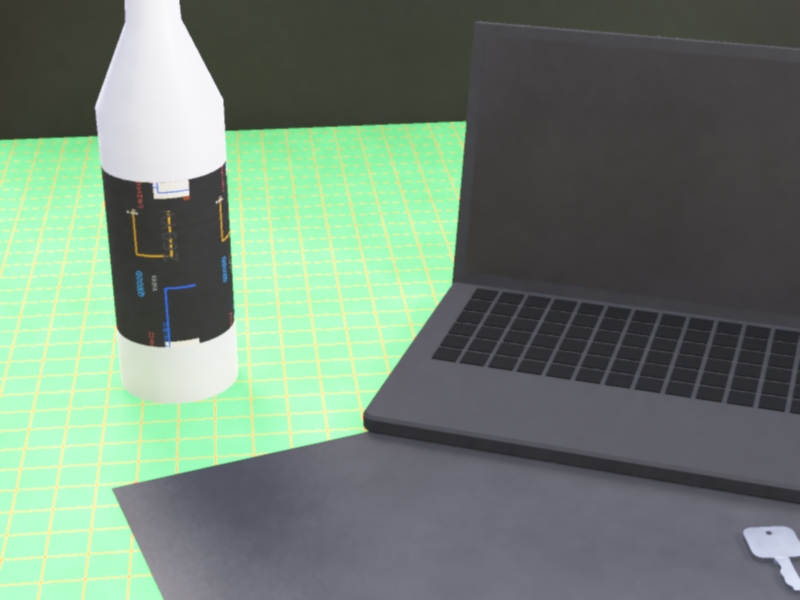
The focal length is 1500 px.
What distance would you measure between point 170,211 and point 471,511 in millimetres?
252

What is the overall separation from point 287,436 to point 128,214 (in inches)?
6.49

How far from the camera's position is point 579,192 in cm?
104.2

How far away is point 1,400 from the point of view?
95.2cm

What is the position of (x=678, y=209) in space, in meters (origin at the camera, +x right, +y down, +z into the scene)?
(0.191, -0.062, 1.024)

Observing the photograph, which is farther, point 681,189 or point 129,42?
point 681,189

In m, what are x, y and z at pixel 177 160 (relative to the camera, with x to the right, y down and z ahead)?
(-0.131, -0.082, 0.880)

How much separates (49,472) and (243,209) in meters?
0.411

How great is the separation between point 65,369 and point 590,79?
405 mm

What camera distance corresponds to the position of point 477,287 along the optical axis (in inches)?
42.22

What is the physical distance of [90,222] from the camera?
1.214 metres

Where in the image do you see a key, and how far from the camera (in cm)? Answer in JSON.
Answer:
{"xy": [775, 551], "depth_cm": 79.6}

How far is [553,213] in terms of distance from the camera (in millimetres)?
1050

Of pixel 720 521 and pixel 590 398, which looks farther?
pixel 590 398

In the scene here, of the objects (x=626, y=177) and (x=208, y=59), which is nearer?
(x=626, y=177)

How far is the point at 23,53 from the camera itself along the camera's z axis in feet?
4.461

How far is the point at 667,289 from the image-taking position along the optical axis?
1.035m

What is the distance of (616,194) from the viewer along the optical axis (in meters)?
1.035
